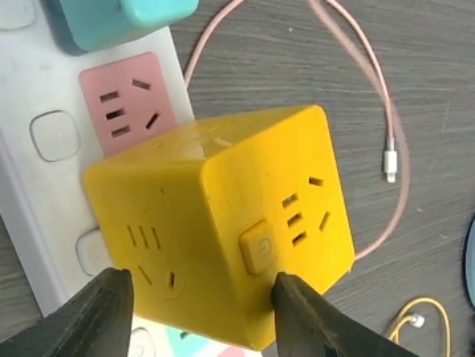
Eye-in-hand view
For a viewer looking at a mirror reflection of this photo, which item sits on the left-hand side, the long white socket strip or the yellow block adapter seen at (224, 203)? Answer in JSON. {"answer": "the yellow block adapter"}
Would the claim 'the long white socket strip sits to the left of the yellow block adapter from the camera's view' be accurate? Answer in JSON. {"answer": "yes"}
